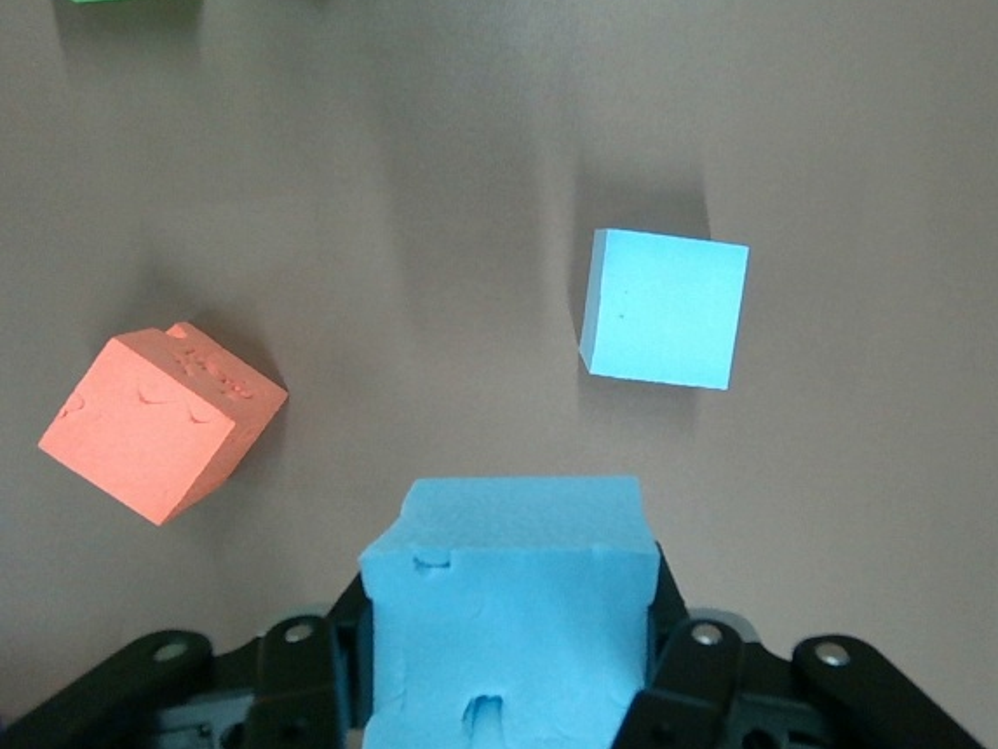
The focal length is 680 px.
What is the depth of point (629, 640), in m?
0.132
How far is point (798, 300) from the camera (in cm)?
34.5
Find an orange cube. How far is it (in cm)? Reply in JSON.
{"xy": [164, 424], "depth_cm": 28.0}
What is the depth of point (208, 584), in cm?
35.6
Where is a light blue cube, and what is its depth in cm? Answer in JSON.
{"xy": [509, 610], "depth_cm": 13.1}
